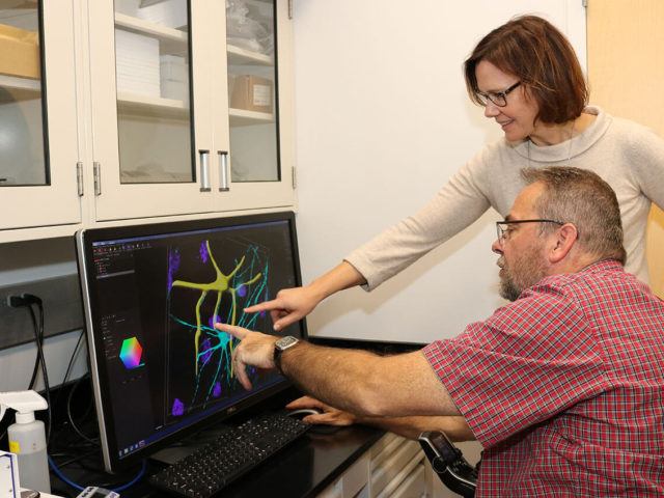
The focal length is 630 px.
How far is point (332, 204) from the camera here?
222cm

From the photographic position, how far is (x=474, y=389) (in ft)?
3.34

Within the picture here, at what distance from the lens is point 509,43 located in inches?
56.4

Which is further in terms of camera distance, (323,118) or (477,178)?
(323,118)

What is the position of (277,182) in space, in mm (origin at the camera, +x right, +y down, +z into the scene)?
(-185, -227, 2131)

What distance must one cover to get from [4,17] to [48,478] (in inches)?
35.5

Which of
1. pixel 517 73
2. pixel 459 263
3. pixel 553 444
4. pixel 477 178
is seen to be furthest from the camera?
pixel 459 263

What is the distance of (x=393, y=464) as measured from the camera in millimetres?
1693

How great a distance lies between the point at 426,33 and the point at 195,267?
44.0 inches

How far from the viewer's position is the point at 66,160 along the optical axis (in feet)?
4.43

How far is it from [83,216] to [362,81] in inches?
43.3

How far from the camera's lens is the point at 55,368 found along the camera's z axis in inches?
66.2

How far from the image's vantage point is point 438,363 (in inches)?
41.0

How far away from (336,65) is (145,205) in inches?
36.1

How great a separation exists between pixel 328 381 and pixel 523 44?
88 centimetres

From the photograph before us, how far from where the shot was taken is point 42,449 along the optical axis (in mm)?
1159

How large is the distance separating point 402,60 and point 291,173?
0.54 metres

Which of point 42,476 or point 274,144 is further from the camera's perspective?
point 274,144

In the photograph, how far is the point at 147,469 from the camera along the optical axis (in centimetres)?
136

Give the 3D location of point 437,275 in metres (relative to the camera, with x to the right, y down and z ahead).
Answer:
(0.35, 0.09, 2.08)

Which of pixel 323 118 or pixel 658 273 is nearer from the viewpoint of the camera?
pixel 658 273

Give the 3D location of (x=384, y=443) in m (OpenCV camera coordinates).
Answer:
(0.14, 0.51, 1.64)

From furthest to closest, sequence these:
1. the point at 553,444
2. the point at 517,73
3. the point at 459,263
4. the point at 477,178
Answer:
the point at 459,263, the point at 477,178, the point at 517,73, the point at 553,444
